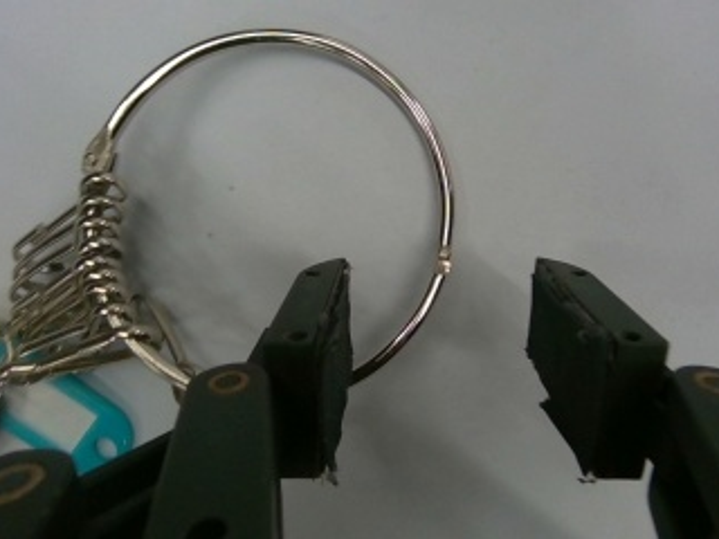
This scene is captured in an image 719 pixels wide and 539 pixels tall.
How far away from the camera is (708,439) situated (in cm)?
5.3

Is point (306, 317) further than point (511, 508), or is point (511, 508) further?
point (511, 508)

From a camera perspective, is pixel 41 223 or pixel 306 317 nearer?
pixel 306 317

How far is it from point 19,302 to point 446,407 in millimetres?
111

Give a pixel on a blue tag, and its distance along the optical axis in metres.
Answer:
(82, 414), 0.138 metres

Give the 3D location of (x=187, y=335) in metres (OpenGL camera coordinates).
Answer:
(-0.046, -0.018, -0.136)

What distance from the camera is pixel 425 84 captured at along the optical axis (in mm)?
124

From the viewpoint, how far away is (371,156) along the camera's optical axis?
0.127 m

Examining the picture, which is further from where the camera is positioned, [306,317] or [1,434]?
[1,434]

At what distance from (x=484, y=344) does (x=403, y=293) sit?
0.084 feet

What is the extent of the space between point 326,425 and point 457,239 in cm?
6.8

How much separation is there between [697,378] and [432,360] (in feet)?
0.238

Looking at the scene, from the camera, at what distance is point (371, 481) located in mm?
134

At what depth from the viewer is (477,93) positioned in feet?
0.403

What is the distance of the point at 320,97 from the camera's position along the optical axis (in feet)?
0.416

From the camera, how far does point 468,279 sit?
0.417 feet

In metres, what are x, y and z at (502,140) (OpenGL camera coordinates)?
(0.037, 0.033, -0.123)

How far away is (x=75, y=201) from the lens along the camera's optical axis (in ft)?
0.445
